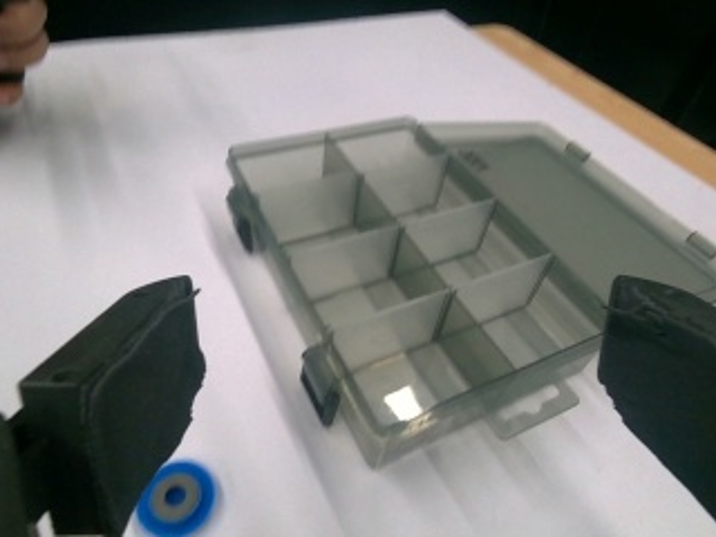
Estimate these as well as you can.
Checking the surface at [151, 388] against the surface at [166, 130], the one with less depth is the surface at [151, 388].
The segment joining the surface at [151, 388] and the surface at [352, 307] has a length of 197 mm.
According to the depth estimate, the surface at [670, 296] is 78 mm from the camera.
